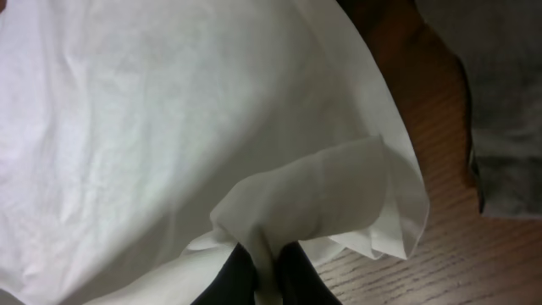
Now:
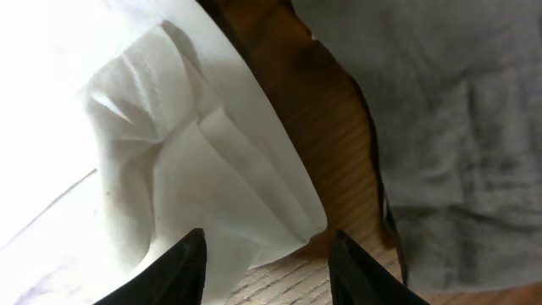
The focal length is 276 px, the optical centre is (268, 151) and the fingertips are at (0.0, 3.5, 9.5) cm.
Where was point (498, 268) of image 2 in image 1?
out of view
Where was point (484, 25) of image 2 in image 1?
out of view
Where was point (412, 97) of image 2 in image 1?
[510, 74]
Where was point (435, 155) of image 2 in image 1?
[522, 119]
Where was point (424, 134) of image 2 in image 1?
[515, 103]
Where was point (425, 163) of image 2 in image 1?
[512, 125]
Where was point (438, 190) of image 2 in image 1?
[521, 145]
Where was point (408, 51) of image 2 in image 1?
[512, 42]
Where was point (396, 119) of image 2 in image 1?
[492, 90]
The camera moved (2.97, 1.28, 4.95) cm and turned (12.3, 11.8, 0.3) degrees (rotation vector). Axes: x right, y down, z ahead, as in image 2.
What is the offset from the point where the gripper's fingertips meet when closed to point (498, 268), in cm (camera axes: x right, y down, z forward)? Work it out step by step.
In image 1: out of view, so can't triangulate
Estimated depth ≈ 8.8 cm
Right of the camera = (x − centre x) × depth / focal length = (498 − 268) × 8.8 / 276 = 7.3 cm
Down from the camera = (y − centre y) × depth / focal length = (268 − 151) × 8.8 / 276 = 3.7 cm
From the fingertips = (right, down, depth) − fingertips = (7.3, 3.7, 8.8) − (0.0, 3.5, 9.5) = (7.3, 0.2, -0.7) cm
Between the fingers? no
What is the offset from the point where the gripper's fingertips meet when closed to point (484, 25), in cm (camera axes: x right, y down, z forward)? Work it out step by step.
In image 1: out of view, so can't triangulate
Estimated depth ≈ 7.8 cm
Right of the camera = (x − centre x) × depth / focal length = (484 − 268) × 7.8 / 276 = 6.1 cm
Down from the camera = (y − centre y) × depth / focal length = (25 − 151) × 7.8 / 276 = -3.6 cm
From the fingertips = (right, down, depth) − fingertips = (6.1, -3.6, 7.8) − (0.0, 3.5, 9.5) = (6.1, -7.1, -1.7) cm
Between the fingers? no
